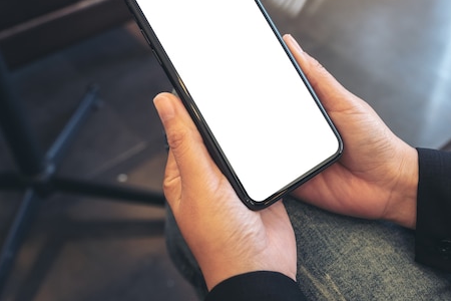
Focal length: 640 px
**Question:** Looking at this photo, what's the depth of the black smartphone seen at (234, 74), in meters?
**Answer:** Maybe 0.375 meters.

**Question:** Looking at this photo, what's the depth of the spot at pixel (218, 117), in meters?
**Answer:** Maybe 0.363 meters.

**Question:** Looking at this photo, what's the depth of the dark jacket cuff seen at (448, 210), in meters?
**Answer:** Maybe 0.354 meters.

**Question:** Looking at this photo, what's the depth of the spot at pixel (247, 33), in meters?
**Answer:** Maybe 0.385 meters.

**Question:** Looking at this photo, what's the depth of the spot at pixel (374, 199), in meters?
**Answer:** Maybe 0.378 meters.

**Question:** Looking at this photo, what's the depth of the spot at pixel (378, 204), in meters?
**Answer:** Maybe 0.377 meters.

